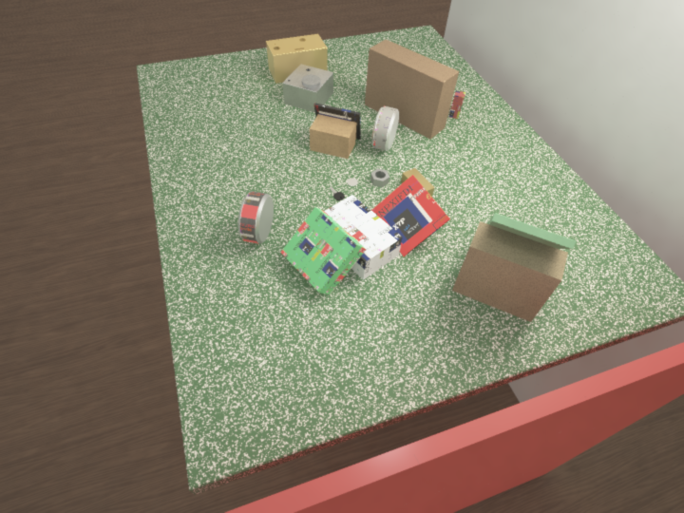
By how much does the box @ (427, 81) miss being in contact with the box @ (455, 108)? 4 centimeters.
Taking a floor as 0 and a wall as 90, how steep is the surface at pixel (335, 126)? 0 deg.
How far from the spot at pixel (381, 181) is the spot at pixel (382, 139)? 9 centimeters.
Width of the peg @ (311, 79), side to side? 4 centimeters.
